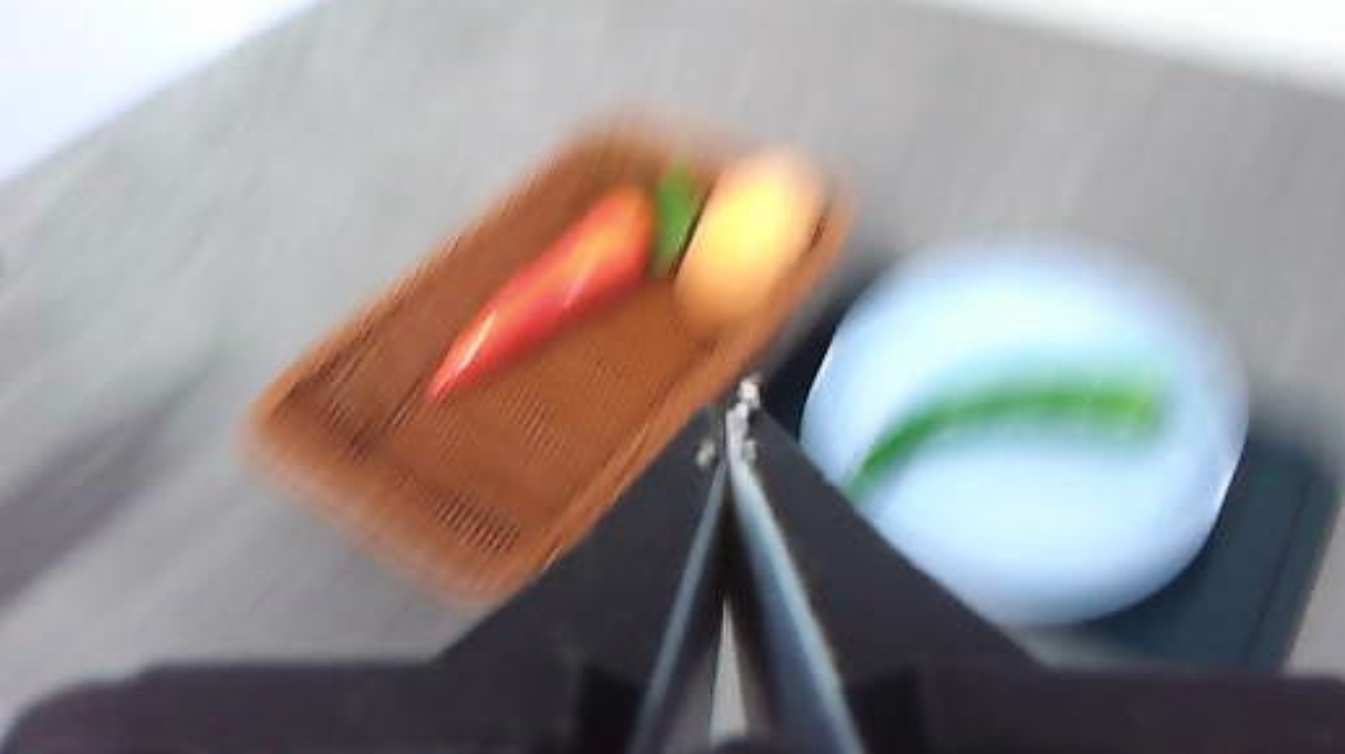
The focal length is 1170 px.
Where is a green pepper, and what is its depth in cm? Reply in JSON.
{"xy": [1109, 409], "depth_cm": 55.2}
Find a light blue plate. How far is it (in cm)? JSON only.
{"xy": [1047, 526], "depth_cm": 53.8}
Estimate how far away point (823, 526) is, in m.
0.10
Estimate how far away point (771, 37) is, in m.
0.89
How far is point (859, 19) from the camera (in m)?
0.89
